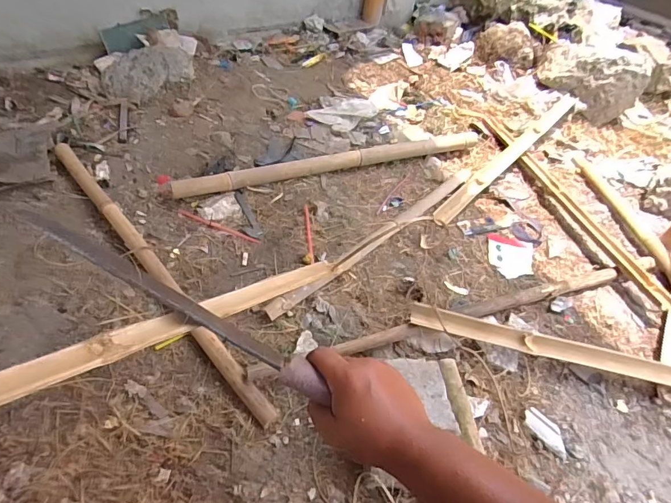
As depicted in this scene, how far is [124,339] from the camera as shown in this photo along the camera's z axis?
349 mm

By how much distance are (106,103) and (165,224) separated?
1.935 ft

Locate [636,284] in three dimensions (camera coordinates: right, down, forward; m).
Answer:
(0.696, 0.077, 1.084)

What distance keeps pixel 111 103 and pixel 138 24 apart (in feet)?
1.185

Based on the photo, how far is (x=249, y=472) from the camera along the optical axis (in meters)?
0.738

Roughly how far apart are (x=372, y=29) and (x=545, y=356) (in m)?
1.516

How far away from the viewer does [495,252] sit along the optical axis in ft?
3.735

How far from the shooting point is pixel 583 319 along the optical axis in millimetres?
1032

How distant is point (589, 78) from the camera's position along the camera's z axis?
1.583 meters

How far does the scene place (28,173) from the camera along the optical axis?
1.053 metres

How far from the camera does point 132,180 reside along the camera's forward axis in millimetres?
1123

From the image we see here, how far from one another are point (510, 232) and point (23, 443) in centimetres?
115.2

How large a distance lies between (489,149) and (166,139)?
995 mm

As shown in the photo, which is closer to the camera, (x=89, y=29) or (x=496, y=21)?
(x=89, y=29)

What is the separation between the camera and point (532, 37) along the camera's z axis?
1776 millimetres

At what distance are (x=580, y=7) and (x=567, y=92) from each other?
2.375 ft

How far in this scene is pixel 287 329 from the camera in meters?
0.919

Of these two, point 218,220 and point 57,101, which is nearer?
point 218,220

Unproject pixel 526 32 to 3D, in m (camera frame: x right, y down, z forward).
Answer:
(0.730, -0.843, 1.763)

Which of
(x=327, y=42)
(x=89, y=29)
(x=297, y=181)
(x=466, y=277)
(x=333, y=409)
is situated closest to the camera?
(x=333, y=409)

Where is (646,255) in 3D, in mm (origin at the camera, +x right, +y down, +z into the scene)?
(798, 10, 1205)

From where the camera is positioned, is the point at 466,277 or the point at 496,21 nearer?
the point at 466,277

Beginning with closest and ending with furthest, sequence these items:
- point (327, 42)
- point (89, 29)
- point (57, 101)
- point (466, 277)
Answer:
point (466, 277) < point (57, 101) < point (89, 29) < point (327, 42)
